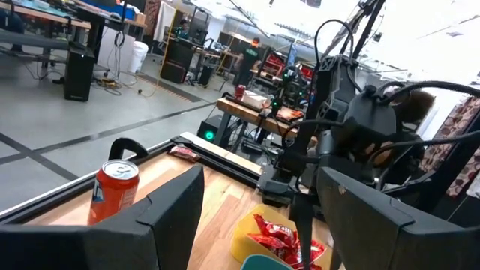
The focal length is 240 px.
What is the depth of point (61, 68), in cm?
361.1
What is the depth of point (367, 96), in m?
0.320
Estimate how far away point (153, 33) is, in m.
5.327
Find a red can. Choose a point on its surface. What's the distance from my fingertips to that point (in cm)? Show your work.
Where the fingertips would meet: at (264, 179), depth ~ 11.0 cm
Red can: at (117, 179), depth ~ 37.6 cm
Ahead = object depth - fingertip depth = 37.6 - 11.0 = 26.6 cm
Right of the fingertips ~ -20.3 cm
Down from the fingertips ~ 4.7 cm
Total distance = sqrt(ahead**2 + right**2 + down**2) = sqrt(26.6**2 + (-20.3)**2 + 4.7**2) = 33.8 cm
